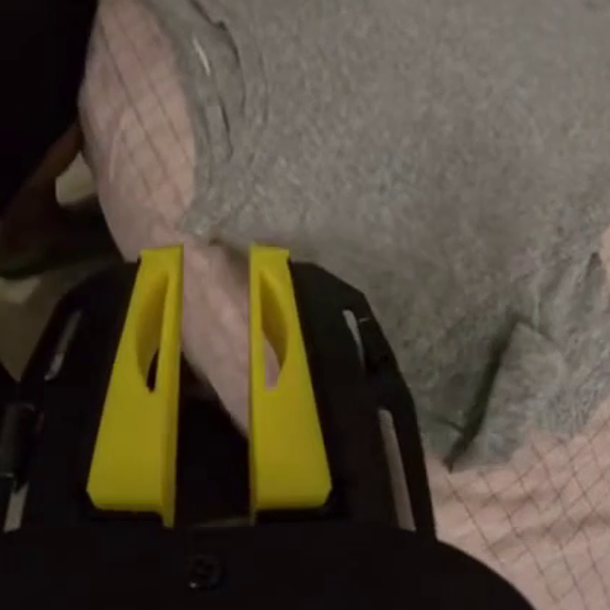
Need to know the nearer one: the spot at (83, 202) or the spot at (364, 235).

The spot at (364, 235).

The spot at (406, 321) is less than 600 millimetres from camera, true?

Yes.

Quick one: depth of the spot at (418, 228) in millimetres?

312 millimetres.

Judging from the image, how far is the spot at (406, 321) from the spot at (418, 228) in millimetres?

72 millimetres.

Tell me the distance from the camera to the spot at (372, 257). In millimetres, please.

309 millimetres.

Give me the depth of the spot at (241, 137). In millimetres, please.

314 millimetres.

Estimate depth: the spot at (308, 126). In millimetres, please.

317 millimetres.

how far between the spot at (308, 126) and the spot at (364, 235)
In millimetres, please.

102 millimetres.

